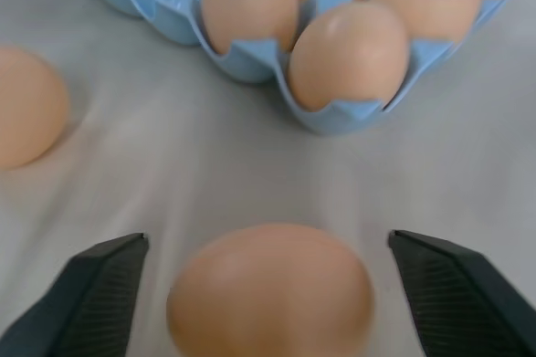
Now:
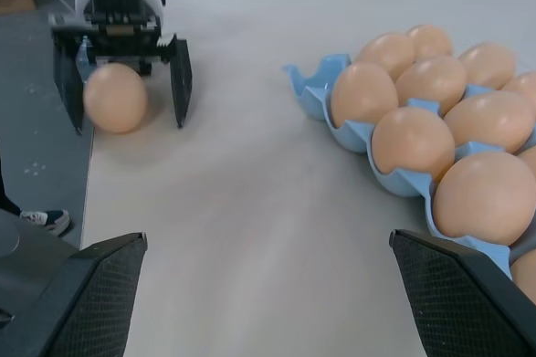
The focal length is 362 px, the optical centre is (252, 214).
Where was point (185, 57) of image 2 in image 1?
out of view
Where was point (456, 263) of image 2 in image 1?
on the gripper
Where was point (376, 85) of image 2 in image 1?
out of view
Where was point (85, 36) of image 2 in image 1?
out of view
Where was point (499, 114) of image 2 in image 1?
out of view
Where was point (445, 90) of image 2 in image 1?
out of view
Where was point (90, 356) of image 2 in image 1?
on the gripper
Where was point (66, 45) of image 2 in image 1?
out of view
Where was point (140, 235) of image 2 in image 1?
on the gripper
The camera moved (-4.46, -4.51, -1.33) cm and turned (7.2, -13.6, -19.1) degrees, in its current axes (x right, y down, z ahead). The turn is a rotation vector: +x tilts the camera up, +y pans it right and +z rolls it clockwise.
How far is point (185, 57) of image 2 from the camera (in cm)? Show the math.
Match in image 1: out of view, so can't triangulate
Estimated depth ≈ 27.1 cm
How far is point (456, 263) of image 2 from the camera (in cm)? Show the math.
Match in image 1: it moves with the camera, so can't triangulate
Estimated depth ≈ 7.3 cm
